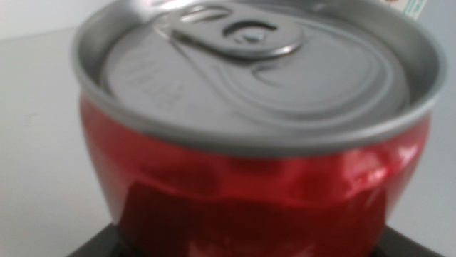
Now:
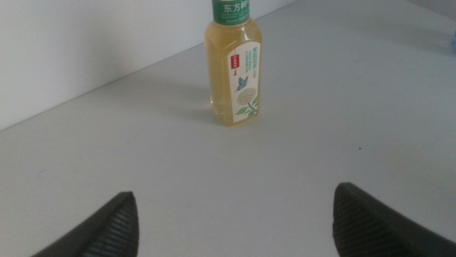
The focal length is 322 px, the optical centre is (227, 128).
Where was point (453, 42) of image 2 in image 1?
out of view
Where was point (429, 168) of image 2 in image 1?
out of view
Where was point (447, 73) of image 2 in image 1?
out of view
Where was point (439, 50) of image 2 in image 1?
out of view
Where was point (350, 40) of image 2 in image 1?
out of view
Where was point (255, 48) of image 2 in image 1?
out of view
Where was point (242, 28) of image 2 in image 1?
out of view
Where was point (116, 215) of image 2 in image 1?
on the gripper
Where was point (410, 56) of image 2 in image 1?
out of view
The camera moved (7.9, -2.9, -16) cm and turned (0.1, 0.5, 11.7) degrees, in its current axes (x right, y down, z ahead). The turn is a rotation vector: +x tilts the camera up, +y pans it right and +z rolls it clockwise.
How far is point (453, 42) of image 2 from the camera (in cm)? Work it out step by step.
Match in image 1: out of view, so can't triangulate
Depth ~ 55.3 cm
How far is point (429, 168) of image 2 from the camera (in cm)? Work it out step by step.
Match in image 1: out of view, so can't triangulate
Depth ~ 38.4 cm
